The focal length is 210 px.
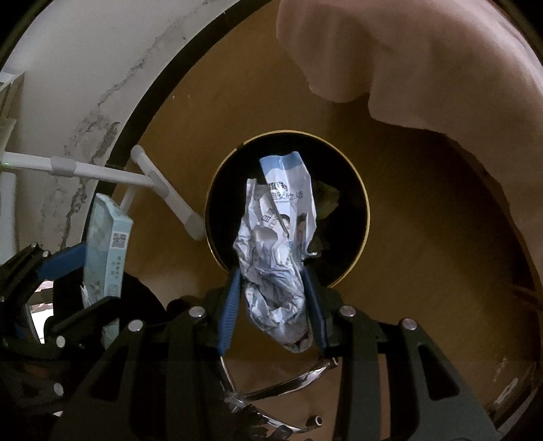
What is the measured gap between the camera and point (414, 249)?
0.44 meters

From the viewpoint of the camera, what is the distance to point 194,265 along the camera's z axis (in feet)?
1.98

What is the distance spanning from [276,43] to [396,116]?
594 mm

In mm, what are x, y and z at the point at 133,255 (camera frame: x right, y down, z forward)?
(-555, 130, 687)

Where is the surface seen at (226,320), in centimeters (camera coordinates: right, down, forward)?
(-2.0, 4.1, 8.0)

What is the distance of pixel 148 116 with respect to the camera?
647mm

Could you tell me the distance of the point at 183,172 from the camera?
2.017 ft

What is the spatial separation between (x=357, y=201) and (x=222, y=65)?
0.70 m

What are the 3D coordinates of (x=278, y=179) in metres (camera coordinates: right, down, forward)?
(0.003, -0.027, 0.128)

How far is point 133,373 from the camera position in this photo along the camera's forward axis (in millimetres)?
40

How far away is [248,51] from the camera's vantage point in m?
0.56

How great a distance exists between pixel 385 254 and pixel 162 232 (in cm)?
67.9

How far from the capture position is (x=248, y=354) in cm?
55.9

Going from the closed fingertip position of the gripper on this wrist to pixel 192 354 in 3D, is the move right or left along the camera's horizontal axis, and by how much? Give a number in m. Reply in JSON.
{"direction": "left", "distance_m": 0.027}

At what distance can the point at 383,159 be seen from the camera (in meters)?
0.46

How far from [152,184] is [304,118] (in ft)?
1.62

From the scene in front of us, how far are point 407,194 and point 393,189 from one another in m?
0.04

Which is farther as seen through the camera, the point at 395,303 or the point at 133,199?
the point at 133,199

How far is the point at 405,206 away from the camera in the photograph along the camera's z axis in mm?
448

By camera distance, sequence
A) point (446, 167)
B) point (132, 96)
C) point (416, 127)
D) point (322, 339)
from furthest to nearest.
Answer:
point (132, 96) → point (446, 167) → point (416, 127) → point (322, 339)

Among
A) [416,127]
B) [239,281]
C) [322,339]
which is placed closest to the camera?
[322,339]

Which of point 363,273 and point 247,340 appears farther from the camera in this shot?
point 247,340

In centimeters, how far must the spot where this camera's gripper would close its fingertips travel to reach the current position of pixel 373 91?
28.0

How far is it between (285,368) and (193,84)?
1.04m

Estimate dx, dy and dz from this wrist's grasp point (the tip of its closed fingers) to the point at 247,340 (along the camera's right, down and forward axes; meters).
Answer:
(-0.080, 0.323, 0.430)

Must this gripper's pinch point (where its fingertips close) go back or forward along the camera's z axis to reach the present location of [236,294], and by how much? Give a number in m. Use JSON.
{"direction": "back", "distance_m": 0.029}

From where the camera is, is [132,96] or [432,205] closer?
[432,205]
